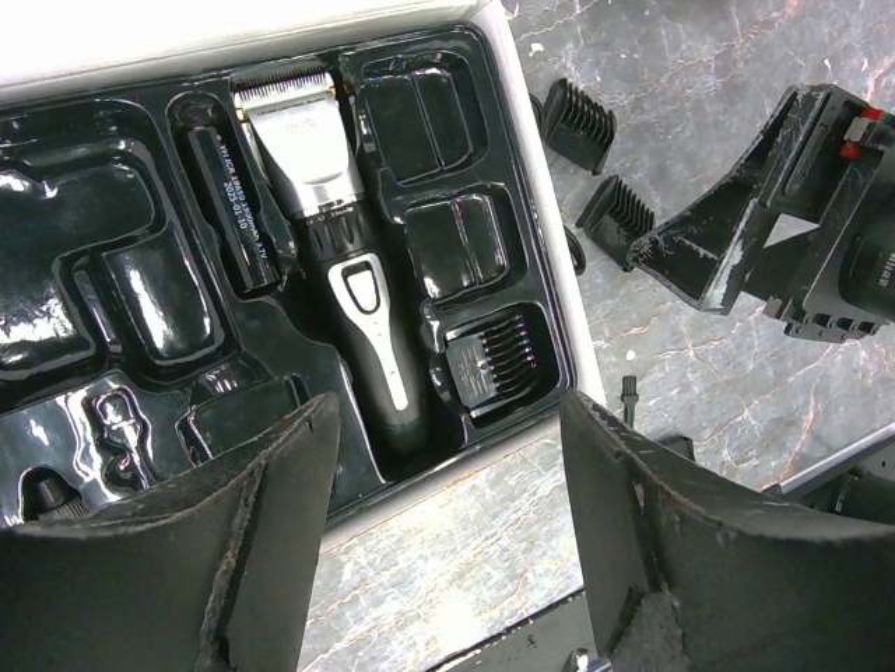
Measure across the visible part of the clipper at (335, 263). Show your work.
Actual size ≈ 17.2 cm
Endpoints: (279, 79), (392, 448)
Apparent size = √((392 − 279)² + (448 − 79)²) = 386 px
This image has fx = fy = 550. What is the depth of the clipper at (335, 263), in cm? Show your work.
Depth = focal length × actual size / apparent size = 550 × 17.2 / 386 = 24.5 cm
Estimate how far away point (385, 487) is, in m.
0.252
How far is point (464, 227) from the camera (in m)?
0.262
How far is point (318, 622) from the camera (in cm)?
30.4
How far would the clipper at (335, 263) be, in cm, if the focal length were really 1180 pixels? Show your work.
Depth = focal length × actual size / apparent size = 1180 × 17.2 / 386 = 52.6 cm
